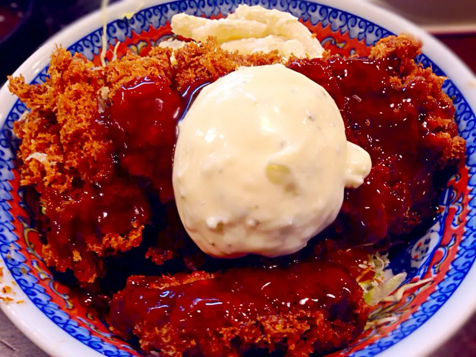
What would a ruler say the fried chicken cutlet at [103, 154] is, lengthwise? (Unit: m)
0.153 m, roughly.
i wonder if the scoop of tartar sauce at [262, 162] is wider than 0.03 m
yep
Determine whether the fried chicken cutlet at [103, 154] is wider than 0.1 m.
nope
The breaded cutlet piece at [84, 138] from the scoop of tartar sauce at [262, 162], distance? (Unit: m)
Somewhere around 0.063 m.
